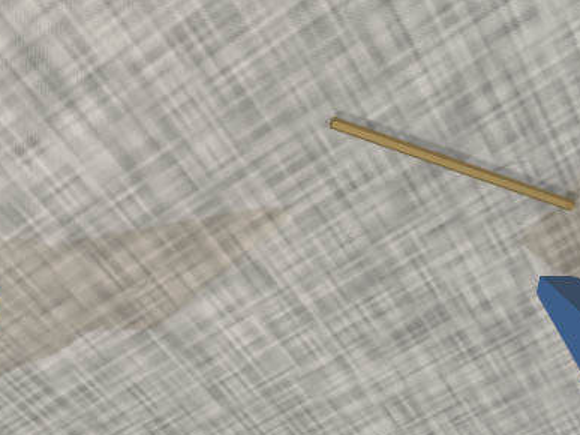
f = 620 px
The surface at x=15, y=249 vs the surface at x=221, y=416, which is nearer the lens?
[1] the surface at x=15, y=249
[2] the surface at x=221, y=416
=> 1
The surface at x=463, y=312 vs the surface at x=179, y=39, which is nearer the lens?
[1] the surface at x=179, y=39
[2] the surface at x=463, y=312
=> 1
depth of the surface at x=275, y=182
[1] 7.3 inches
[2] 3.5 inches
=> 1
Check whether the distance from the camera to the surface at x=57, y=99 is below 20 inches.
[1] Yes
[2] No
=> 1
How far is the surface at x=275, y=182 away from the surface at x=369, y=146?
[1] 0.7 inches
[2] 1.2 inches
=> 2
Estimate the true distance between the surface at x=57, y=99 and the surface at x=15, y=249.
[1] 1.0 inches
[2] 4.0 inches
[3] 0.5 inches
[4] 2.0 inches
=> 4
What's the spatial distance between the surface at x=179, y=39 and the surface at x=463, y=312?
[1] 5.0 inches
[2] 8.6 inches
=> 1
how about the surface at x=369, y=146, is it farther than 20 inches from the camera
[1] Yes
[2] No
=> 2
